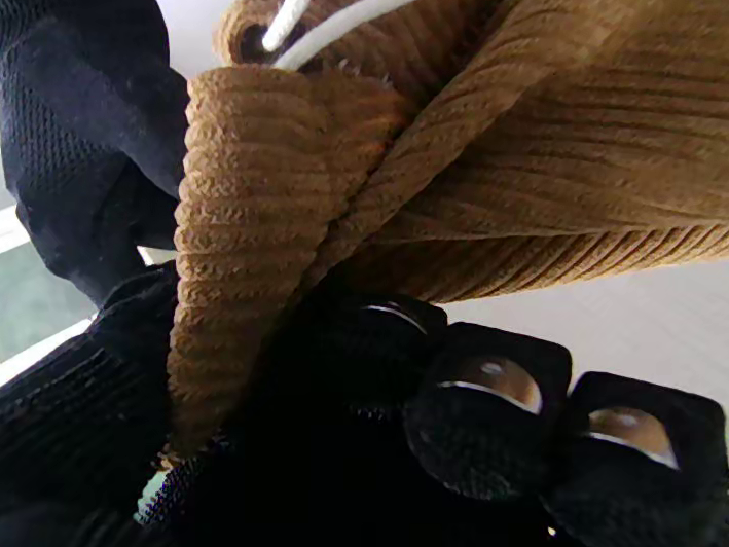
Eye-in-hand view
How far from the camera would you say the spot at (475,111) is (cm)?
10.6 cm.
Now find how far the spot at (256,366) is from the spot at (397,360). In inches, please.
0.8 in.
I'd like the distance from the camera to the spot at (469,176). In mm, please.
114 mm.
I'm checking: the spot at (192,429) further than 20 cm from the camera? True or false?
False.
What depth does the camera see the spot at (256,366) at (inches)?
3.3 in.
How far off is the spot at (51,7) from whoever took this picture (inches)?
6.4 in.
